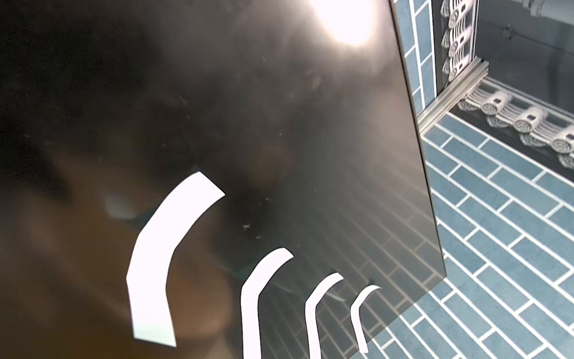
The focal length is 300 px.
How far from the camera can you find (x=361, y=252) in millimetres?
250

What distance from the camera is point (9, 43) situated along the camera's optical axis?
71 mm

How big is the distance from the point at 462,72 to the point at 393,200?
678 mm

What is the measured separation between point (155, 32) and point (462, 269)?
0.74 metres

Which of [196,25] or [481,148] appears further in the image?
[481,148]

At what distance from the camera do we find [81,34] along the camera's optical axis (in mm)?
78

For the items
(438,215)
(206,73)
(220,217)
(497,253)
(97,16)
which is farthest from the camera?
(438,215)

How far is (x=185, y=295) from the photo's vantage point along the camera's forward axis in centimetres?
15.7

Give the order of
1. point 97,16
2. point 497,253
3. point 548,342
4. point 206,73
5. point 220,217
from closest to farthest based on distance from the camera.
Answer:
1. point 97,16
2. point 206,73
3. point 220,217
4. point 548,342
5. point 497,253

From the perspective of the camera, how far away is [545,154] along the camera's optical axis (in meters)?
0.69

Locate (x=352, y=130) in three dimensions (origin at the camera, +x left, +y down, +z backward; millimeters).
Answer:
(-31, -21, -159)

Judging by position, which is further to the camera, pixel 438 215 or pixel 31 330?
pixel 438 215

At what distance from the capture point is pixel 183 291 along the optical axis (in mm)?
155

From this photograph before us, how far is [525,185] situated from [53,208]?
2.667ft

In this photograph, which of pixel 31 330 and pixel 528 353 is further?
pixel 528 353

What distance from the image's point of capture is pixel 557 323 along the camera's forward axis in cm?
58.0

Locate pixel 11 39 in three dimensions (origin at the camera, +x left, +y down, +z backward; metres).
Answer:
(0.066, -0.031, -0.071)

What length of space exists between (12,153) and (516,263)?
2.578 feet

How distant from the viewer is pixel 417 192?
0.790 feet

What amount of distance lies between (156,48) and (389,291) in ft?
1.14

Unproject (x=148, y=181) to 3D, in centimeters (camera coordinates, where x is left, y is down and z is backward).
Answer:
(5.3, 0.1, -11.0)

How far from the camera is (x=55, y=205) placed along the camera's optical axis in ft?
0.31

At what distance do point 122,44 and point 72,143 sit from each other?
1.24 inches
